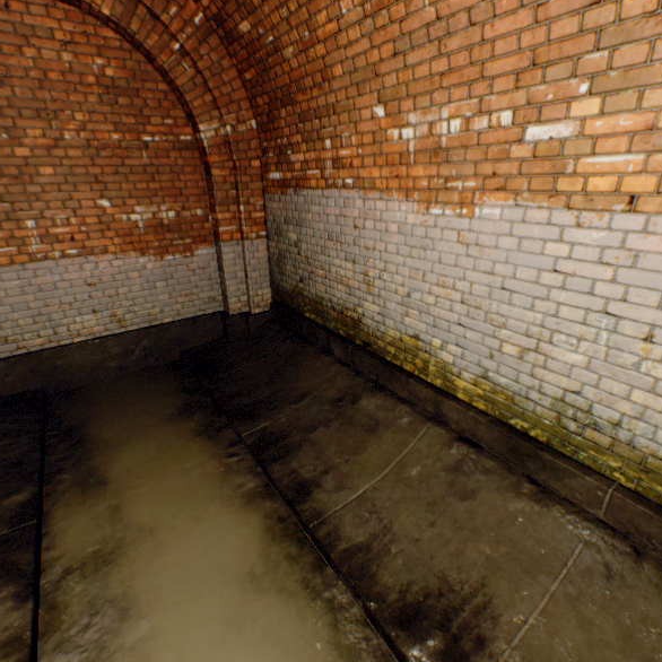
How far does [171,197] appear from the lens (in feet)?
15.5

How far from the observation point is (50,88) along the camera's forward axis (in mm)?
3748

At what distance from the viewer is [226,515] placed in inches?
114

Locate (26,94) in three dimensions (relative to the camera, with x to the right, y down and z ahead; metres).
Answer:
(-3.15, -2.45, 3.66)

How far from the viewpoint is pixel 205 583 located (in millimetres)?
2411

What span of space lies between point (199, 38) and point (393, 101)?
8.91 ft

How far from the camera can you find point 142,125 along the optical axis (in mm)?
4315

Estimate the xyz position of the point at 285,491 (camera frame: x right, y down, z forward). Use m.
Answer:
(-0.37, 1.31, 2.95)

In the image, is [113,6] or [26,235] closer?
[113,6]

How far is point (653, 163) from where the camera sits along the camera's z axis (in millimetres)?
1747

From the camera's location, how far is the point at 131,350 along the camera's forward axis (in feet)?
16.3

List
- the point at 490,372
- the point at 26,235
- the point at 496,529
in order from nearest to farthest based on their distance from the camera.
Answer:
the point at 496,529 → the point at 490,372 → the point at 26,235

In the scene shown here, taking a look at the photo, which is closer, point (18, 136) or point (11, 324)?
point (18, 136)

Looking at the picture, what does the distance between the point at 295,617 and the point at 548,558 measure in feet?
5.19

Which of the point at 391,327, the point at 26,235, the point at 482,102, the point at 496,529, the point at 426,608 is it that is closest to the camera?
the point at 426,608

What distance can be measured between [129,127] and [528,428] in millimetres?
5205

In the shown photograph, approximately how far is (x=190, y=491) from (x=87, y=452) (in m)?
1.31

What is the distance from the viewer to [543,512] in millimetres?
2400

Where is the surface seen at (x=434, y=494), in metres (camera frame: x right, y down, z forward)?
(0.78, 1.23, 2.75)

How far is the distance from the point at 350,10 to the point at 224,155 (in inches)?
97.8

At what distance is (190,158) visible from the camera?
4722mm

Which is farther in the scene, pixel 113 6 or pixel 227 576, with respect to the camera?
pixel 113 6

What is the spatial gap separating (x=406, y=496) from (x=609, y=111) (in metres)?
2.69
